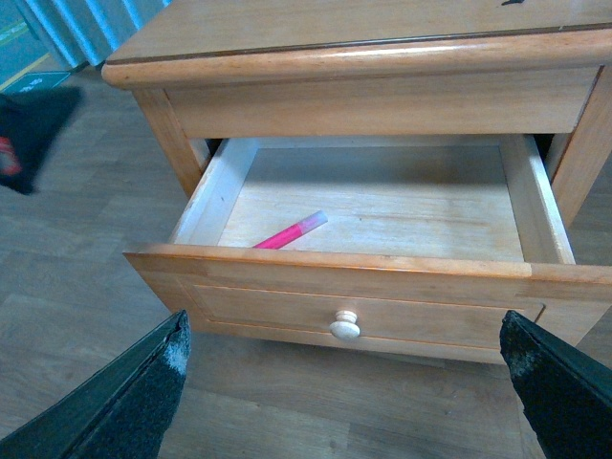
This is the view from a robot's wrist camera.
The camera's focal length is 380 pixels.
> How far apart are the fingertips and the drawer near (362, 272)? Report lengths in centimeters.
17.7 cm from the fingertips.
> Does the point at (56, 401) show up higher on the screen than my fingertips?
No.
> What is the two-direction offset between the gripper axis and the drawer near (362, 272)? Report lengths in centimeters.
The in-plane displacement from the gripper axis to the drawer near (362, 272) amounts to 3.2 cm to the right and 9.1 cm down.
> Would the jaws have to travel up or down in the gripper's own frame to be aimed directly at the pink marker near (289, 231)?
To aim directly at the pink marker near (289, 231), the end effector must shift, in its own frame, down.
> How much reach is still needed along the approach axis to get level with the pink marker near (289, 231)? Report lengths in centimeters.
That'd be 30.1 cm.
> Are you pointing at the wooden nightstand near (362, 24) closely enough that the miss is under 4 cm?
No
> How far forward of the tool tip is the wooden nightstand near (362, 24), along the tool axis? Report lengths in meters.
I'd say 0.293 m.
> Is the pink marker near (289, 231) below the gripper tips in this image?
No.
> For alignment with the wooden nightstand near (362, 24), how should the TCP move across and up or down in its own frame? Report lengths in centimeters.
Move the gripper 3.9 cm to the right and 6.3 cm up.
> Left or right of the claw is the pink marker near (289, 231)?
Confirmed: left.
